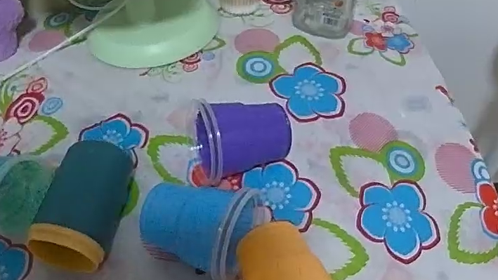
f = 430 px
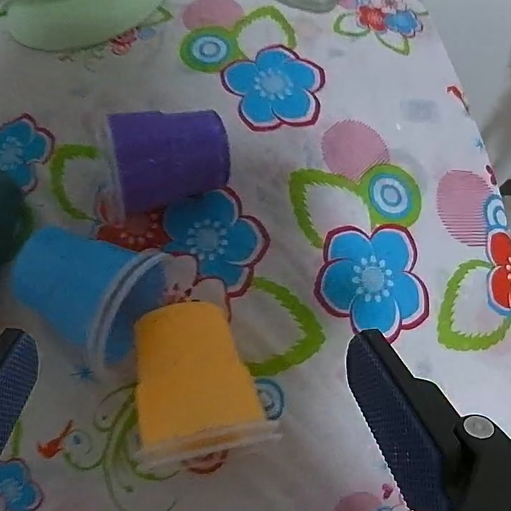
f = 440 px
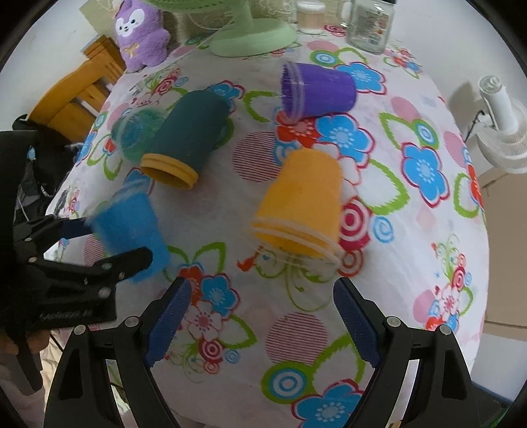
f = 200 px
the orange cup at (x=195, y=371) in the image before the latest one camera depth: 0.206 m
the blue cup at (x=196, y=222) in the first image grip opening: 0.082 m
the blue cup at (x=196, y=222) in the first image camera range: 0.310 m
